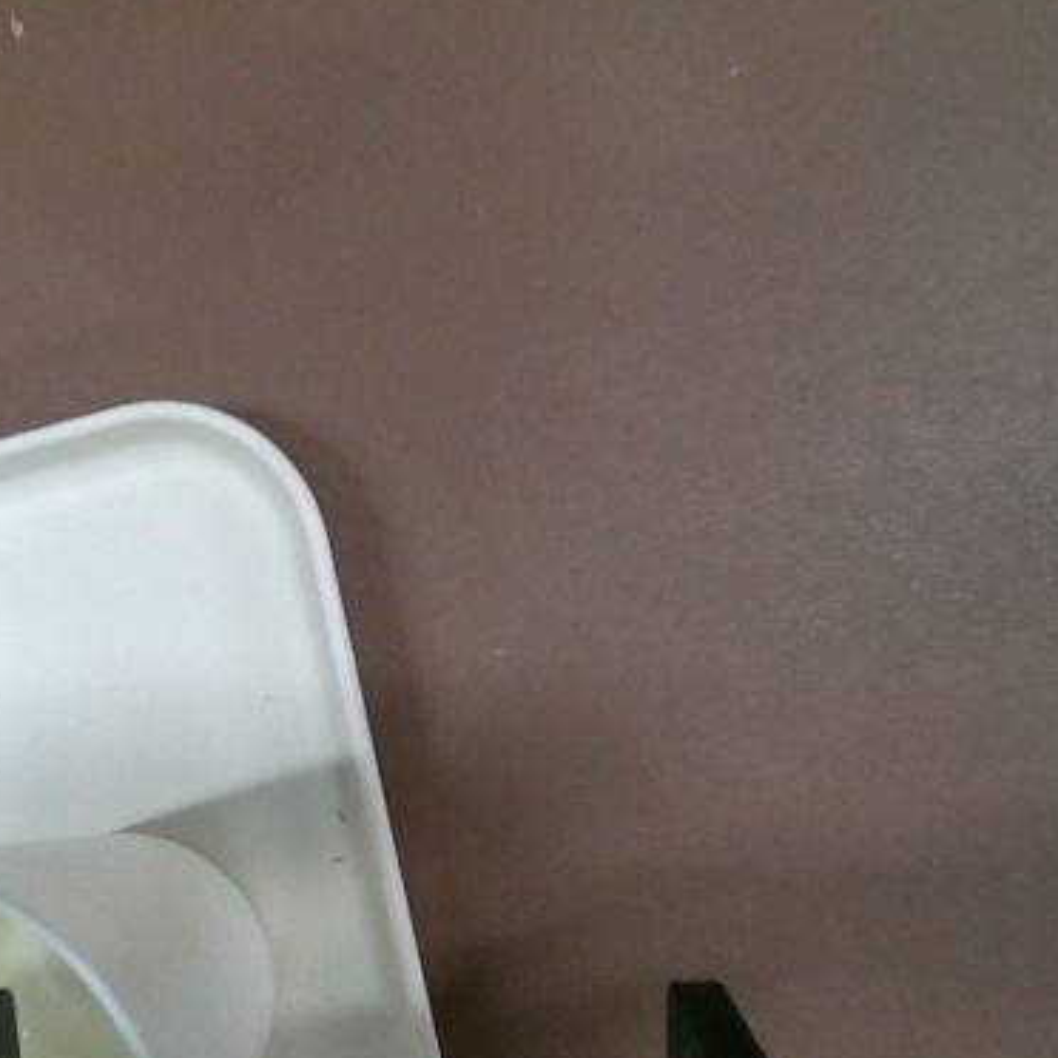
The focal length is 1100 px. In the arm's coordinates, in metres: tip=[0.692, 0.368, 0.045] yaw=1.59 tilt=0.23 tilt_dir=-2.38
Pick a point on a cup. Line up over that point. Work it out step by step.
Cup: at (129, 948)
Going straight down, the gripper lands at: (392, 937)
Gap right in the picture ≈ -0.026 m
Gap up in the picture ≈ 0.012 m
Picture right, in the arm's axes = (cos(yaw), sin(yaw)) = (cos(1.59), sin(1.59)) = (-0.019, 1.000)
Picture up, in the arm's axes = (-sin(yaw), cos(yaw)) = (-1.000, -0.019)
Move = gap right × picture right + gap up × picture up = -0.026 × (-0.019, 1.000) + 0.012 × (-1.000, -0.019) = (-0.012, -0.026) m
Goal = tip + move = (0.692, 0.368) + (-0.012, -0.026) = (0.680, 0.342) m
Distance to move = √((-0.012)² + (-0.026)²) = 0.029 m
Lined up before the move (within 0.02 m)? 0.029 ≥ 0.02, so no
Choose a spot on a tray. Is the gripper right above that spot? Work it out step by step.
Tray: at (63, 629)
Going straight down, the gripper lands at: (392, 937)
Gap right in the picture ≈ -0.066 m
Gap up in the picture ≈ 0.058 m
Picture right, in the arm's axes = (cos(yaw), sin(yaw)) = (cos(1.59), sin(1.59)) = (-0.019, 1.000)
Picture up, in the arm's axes = (-sin(yaw), cos(yaw)) = (-1.000, -0.019)
Move = gap right × picture right + gap up × picture up = -0.066 × (-0.019, 1.000) + 0.058 × (-1.000, -0.019) = (-0.057, -0.067) m
Goal = tip + move = (0.692, 0.368) + (-0.057, -0.067) = (0.635, 0.301) m
Distance to move = √((-0.057)² + (-0.067)²) = 0.088 m
Lined up (within 0.02 m)? 0.088 ≥ 0.02, so no
